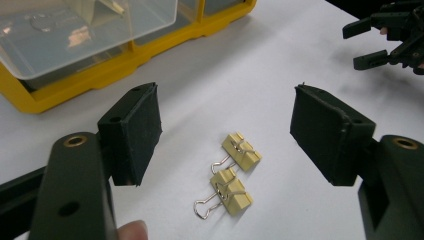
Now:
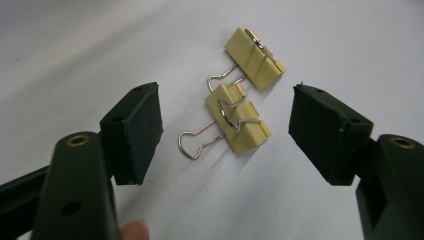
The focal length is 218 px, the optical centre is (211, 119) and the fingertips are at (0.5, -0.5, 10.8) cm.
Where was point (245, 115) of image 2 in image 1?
[234, 189]
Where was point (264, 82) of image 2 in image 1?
[247, 166]
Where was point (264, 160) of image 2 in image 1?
[250, 219]
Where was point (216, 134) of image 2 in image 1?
[217, 202]
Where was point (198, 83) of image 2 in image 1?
[206, 168]
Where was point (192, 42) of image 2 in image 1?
[201, 142]
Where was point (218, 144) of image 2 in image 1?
[219, 208]
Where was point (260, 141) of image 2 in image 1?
[245, 206]
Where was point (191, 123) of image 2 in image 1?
[202, 195]
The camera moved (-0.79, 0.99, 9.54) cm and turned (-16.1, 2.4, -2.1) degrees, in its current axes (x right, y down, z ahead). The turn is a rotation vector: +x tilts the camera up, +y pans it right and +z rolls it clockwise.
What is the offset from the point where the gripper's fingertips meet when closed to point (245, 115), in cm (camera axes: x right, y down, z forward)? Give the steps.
Same point in image 1: (234, 189)
Lens distortion: small
Corrected for the turn = (234, 189) rotated by (16.1, -2.4, 2.1) degrees = (223, 126)
Disparity in x = 223 - 245 = -22 px
Pixels from centre = 223 - 211 = 12 px
Depth = (focal length * move right - pixels from centre * move ahead) / disparity = (218 * (-0.79) - 12 * 9.54) / (-22) = (-172.22 - 114.48) / (-22) = -286.7 / (-22) = 13.0 cm
Right of the camera = (x - centre x) * depth / focal length = (245 - 211) * 13.0 / 218 = 2.0 cm
Down from the camera = (y - centre y) * depth / focal length = (115 - 119) * 13.0 / 218 = -0.2 cm
Offset = (right, down, depth) - fingertips = (2.0, -0.2, 13.0) - (0.5, -0.5, 10.8) = (1.5, 0.3, 2.2) cm
Between the fingers? no
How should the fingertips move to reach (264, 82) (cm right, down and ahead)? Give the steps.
Same point in image 1: (247, 166)
Lens distortion: small
Corrected for the turn = (247, 166) rotated by (16.1, -2.4, 2.1) degrees = (236, 105)
Disparity in x = 236 - 264 = -28 px
Pixels from centre = 236 - 211 = 25 px
Depth = (focal length * move right - pixels from centre * move ahead) / disparity = (218 * (-0.79) - 25 * 9.54) / (-28) = (-172.22 - 238.5) / (-28) = -410.72 / (-28) = 14.7 cm
Right of the camera = (x - centre x) * depth / focal length = (264 - 211) * 14.7 / 218 = 3.6 cm
Down from the camera = (y - centre y) * depth / focal length = (82 - 119) * 14.7 / 218 = -2.5 cm
Offset = (right, down, depth) - fingertips = (3.6, -2.5, 14.7) - (0.5, -0.5, 10.8) = (3.1, -2.0, 3.9) cm
Between the fingers? no
